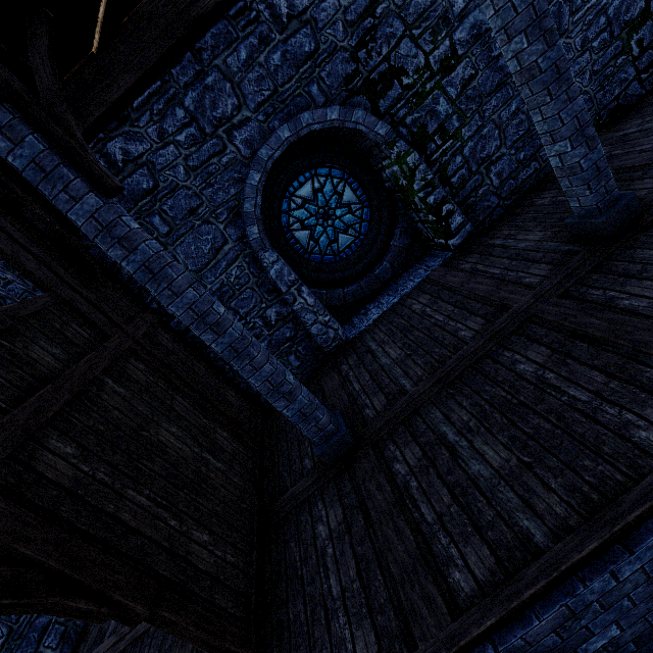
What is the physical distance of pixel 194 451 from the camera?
433 centimetres

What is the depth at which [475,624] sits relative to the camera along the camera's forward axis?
231 centimetres

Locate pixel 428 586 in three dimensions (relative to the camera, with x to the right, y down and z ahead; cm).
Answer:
(83, 213, 268)

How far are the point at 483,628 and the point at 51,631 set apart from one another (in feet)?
22.7

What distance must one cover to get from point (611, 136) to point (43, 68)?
28.3 ft

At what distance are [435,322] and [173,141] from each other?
5.30m

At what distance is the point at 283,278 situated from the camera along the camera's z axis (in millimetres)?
6156

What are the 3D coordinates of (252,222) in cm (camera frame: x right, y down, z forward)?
(-134, -188, 592)

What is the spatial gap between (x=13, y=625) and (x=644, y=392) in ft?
28.7

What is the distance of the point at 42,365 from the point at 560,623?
16.3ft

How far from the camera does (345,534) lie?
142 inches

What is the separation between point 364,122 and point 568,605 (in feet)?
21.6

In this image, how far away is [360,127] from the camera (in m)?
5.76

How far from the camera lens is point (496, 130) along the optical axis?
247 inches

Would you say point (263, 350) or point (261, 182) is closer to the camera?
point (263, 350)

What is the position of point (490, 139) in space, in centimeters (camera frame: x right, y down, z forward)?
(316, -362, 631)

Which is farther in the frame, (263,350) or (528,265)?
(528,265)

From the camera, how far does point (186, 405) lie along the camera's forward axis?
16.0 feet

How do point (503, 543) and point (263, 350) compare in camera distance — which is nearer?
point (503, 543)

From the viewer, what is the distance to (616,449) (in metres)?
2.55

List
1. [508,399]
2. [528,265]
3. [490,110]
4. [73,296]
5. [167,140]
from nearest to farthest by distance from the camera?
[508,399]
[73,296]
[528,265]
[167,140]
[490,110]

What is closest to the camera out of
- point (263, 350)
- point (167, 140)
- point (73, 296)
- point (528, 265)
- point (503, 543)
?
point (503, 543)

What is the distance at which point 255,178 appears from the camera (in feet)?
18.7
